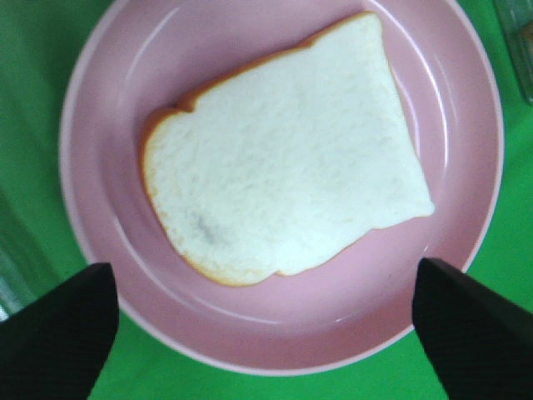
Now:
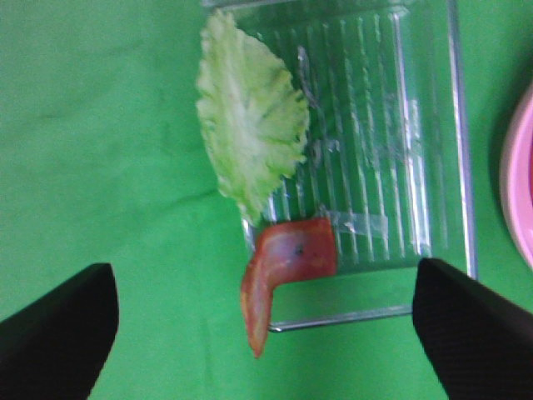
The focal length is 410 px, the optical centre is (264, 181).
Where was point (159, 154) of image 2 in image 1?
out of view
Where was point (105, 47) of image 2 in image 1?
out of view
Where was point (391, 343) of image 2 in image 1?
out of view
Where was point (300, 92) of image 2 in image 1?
out of view
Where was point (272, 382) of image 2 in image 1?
out of view
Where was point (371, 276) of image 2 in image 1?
out of view
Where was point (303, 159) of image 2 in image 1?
out of view
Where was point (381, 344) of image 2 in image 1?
out of view
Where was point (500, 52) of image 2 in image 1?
[38, 73]
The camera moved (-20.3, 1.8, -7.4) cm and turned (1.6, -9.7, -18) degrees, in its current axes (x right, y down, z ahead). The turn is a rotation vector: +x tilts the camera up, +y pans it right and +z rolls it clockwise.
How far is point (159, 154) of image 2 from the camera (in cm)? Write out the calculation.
Same point in image 1: out of view, so can't triangulate
Depth by eye: about 28.1 cm
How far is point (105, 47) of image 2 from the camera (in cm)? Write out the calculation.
Same point in image 1: out of view, so can't triangulate
Depth by eye: about 26.8 cm
